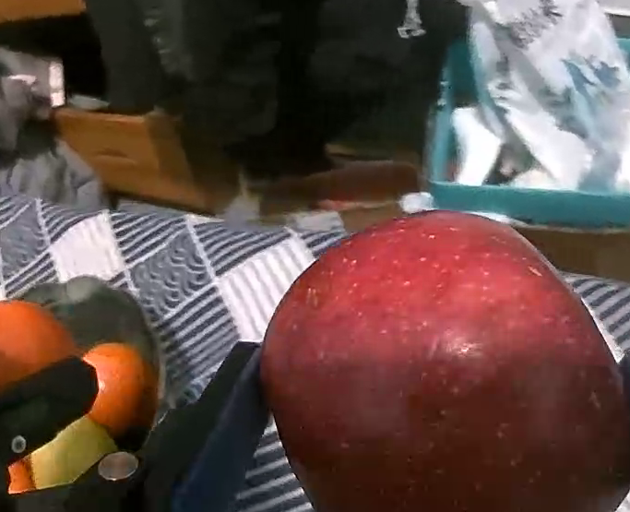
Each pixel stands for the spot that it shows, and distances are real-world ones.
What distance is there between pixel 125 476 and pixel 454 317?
0.056 meters

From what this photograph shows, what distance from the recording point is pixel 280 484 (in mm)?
333

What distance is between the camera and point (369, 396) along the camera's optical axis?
8.5 centimetres

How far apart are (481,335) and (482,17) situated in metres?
0.480

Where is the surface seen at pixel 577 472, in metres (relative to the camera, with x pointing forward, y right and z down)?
(0.079, 0.040, 0.035)

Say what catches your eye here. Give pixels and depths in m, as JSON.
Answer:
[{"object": "orange", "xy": [5, 344], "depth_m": 0.152}, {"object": "large red apple", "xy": [449, 392], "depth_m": 0.080}, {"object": "bowl", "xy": [116, 307], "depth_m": 0.464}]

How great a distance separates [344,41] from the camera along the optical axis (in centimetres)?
64.1

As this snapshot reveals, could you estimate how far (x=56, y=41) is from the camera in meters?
1.019

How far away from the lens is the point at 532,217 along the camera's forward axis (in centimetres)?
50.4

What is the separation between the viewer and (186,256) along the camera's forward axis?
48.0 centimetres

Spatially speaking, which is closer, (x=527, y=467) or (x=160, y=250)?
(x=527, y=467)

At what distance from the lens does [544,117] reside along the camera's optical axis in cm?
53.3

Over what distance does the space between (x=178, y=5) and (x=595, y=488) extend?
63.9 cm

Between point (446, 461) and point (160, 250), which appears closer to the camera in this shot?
point (446, 461)

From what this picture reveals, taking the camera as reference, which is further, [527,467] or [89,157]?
[89,157]

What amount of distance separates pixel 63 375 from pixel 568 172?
1.653ft

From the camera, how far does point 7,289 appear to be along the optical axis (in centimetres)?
52.8

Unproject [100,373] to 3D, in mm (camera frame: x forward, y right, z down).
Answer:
(363, -148, 80)
